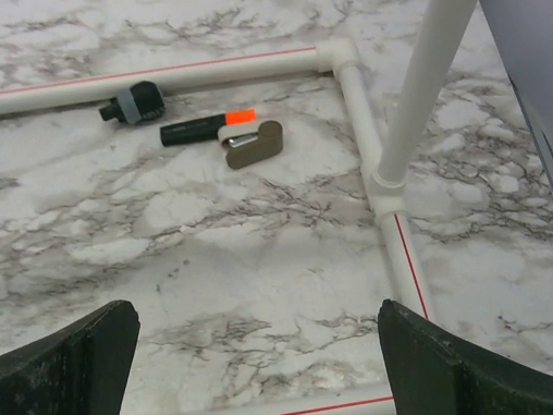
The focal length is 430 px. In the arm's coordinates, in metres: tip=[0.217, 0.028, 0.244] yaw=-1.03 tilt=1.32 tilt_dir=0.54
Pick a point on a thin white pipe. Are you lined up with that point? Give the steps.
Thin white pipe: at (175, 78)
Where the gripper would land if lowered vertically: (277, 400)
Error right in the image ~ -0.109 m
Error up in the image ~ 0.347 m
Image right, in the arm's axes = (cos(yaw), sin(yaw)) = (cos(-1.03), sin(-1.03)) = (0.515, -0.857)
Image up, in the arm's axes = (-sin(yaw), cos(yaw)) = (0.857, 0.515)
Move = error right * image right + error up * image up = -0.109 * (0.515, -0.857) + 0.347 * (0.857, 0.515) = (0.241, 0.272) m
Target = tip + move = (0.217, 0.028) + (0.241, 0.272) = (0.458, 0.300) m
Length of the move = sqrt(0.241**2 + 0.272**2) = 0.363 m
Lined up (within 0.02 m)? 0.363 >= 0.02, so no
